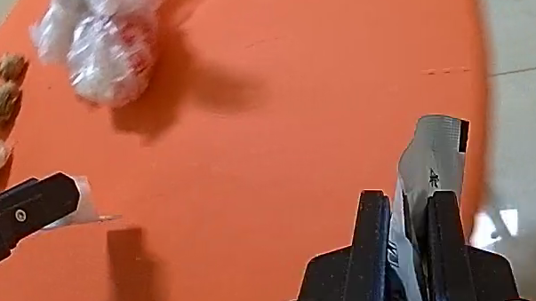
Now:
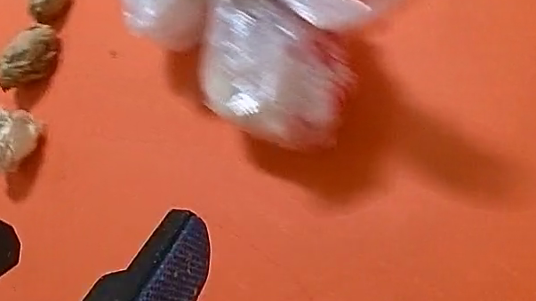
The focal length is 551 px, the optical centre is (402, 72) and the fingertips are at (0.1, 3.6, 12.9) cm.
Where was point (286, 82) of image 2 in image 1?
[104, 60]
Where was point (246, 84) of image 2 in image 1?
[81, 68]
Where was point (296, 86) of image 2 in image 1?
[110, 61]
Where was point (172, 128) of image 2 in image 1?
[76, 122]
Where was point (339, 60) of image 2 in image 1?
[138, 39]
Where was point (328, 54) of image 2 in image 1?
[130, 36]
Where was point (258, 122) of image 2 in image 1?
[101, 95]
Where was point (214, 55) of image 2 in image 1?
[71, 58]
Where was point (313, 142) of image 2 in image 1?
[125, 96]
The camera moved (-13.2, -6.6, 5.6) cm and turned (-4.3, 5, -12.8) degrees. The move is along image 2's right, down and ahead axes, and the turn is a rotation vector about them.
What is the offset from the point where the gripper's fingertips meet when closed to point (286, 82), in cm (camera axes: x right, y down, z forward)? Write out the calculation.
Same point in image 1: (104, 60)
Lens distortion: too large to triangulate
Depth ≈ 18.9 cm
Right of the camera = (x - centre x) * depth / focal length = (286 - 402) * 18.9 / 551 = -4.0 cm
Down from the camera = (y - centre y) * depth / focal length = (82 - 72) * 18.9 / 551 = 0.3 cm
From the fingertips = (right, down, depth) - fingertips = (-4.0, 0.3, 18.9) - (0.1, 3.6, 12.9) = (-4.1, -3.3, 6.0) cm
Would the fingertips close on that exact spot? no
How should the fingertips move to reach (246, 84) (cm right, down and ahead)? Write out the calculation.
Same point in image 1: (81, 68)
Lens distortion: too large to triangulate
Depth ≈ 19.2 cm
Right of the camera ≈ -5.6 cm
Down from the camera ≈ 0.4 cm
From the fingertips = (right, down, depth) - fingertips = (-5.6, 0.4, 19.2) - (0.1, 3.6, 12.9) = (-5.7, -3.2, 6.3) cm
Would the fingertips close on that exact spot? no
